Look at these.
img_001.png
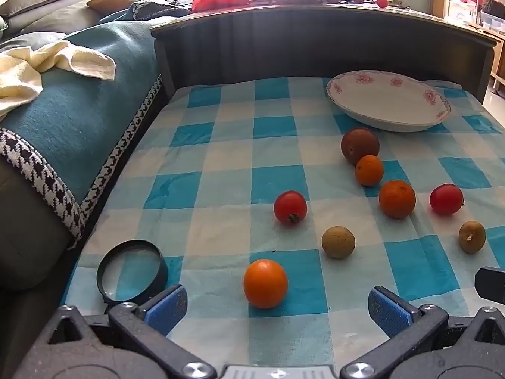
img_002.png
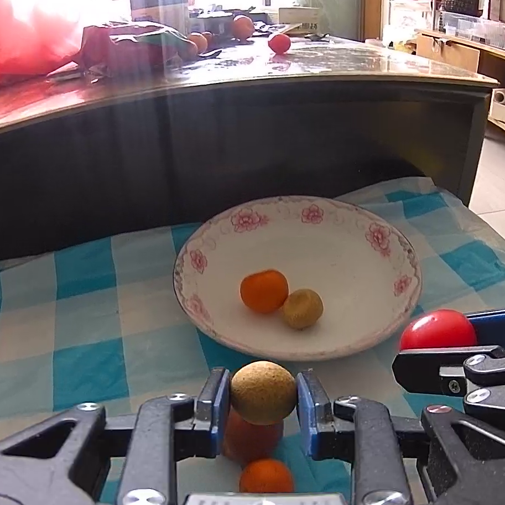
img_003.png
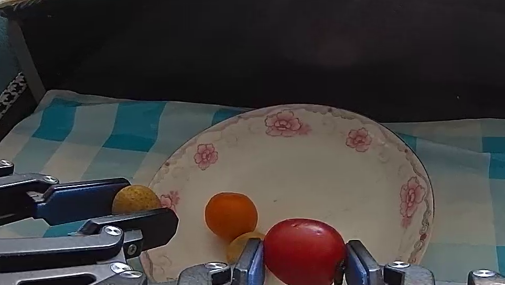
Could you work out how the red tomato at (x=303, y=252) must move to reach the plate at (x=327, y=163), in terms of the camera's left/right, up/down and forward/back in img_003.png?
1.7 centimetres to the right, 2.6 centimetres up and 14.9 centimetres forward
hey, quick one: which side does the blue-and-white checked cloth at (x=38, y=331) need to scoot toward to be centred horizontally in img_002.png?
right
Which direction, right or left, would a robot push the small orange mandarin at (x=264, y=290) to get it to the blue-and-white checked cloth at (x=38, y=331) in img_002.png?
left
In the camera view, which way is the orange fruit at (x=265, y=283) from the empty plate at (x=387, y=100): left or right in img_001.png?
left
